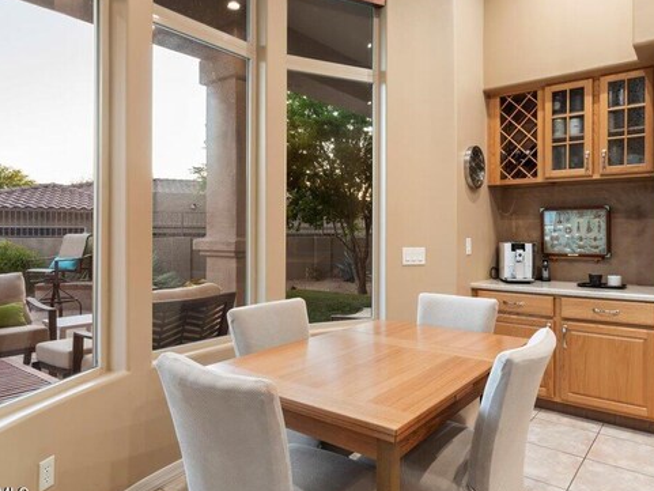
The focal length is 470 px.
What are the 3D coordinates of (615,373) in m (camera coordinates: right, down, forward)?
(1.91, 0.85, 2.97)

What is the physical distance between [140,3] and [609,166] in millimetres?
3167

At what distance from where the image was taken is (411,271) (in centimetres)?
351

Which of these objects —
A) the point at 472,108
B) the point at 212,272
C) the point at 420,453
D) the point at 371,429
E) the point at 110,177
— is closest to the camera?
the point at 371,429

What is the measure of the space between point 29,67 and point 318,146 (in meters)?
1.84

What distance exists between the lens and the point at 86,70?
7.47ft

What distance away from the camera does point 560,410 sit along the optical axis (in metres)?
3.31

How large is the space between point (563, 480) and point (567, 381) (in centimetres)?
93

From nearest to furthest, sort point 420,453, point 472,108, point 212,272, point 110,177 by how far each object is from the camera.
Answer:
1. point 420,453
2. point 110,177
3. point 212,272
4. point 472,108

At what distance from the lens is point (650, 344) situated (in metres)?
2.84

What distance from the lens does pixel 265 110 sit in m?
3.05

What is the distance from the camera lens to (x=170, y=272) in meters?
2.75

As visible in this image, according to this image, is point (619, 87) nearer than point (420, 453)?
No

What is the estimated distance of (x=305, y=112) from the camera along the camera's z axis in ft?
10.9

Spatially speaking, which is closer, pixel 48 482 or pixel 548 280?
pixel 48 482

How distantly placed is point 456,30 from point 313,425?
3.02 m

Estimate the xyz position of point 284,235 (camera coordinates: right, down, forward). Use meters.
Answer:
(-0.27, -0.07, 3.15)

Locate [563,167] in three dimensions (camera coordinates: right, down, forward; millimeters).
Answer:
(1831, -599, 3446)

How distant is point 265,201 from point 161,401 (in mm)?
1300

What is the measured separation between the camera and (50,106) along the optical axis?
214 cm

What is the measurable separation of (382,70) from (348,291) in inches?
67.6

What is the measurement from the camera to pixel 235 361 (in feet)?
6.43

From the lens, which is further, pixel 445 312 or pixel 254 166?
pixel 254 166
